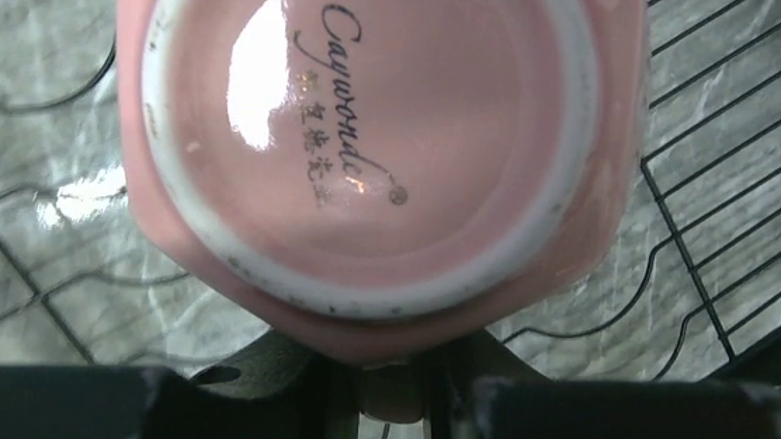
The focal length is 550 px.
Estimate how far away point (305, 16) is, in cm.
7.2
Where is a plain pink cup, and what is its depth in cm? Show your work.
Position in the image: (384, 68)
Edges: (121, 117), (642, 117)
Size in pixels = 642 - 121 = 521 px
True size ~ 7.2 cm
Depth = focal length * true size / size in pixels = 550 * 7.2 / 521 = 7.6 cm
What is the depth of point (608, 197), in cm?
7.7
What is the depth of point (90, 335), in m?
0.212
